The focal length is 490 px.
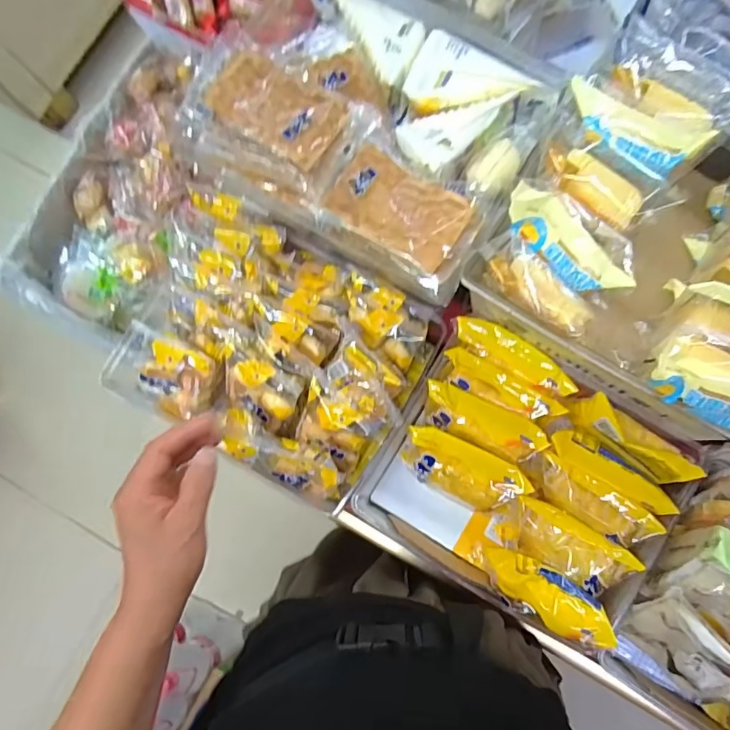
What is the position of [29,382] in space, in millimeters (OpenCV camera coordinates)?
(-967, 74, 1598)

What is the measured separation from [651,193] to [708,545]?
333mm

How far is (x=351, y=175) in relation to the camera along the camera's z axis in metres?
0.480

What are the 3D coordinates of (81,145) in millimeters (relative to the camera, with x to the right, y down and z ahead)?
(-349, -267, 727)

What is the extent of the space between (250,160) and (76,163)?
35.2cm

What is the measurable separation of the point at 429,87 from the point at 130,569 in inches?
19.71

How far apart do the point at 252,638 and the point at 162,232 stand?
504mm

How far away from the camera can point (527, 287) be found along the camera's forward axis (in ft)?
1.343

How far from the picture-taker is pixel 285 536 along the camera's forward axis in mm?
1334

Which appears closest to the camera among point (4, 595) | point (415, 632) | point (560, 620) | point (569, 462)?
point (415, 632)

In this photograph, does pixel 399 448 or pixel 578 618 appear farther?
pixel 399 448

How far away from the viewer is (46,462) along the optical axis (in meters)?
1.759

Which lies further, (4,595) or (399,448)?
(4,595)

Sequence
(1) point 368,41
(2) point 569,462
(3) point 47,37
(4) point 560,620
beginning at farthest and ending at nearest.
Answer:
(3) point 47,37 > (1) point 368,41 > (2) point 569,462 > (4) point 560,620

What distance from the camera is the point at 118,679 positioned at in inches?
12.23

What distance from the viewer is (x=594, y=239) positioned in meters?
0.403

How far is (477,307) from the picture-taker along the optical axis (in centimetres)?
54.1

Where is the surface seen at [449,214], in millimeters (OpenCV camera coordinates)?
(79, -128, 454)

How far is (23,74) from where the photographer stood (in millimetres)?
1583

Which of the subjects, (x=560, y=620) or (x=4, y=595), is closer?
(x=560, y=620)

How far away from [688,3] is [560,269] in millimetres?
292

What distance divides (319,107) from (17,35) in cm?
147.7

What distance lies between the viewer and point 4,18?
59.16 inches
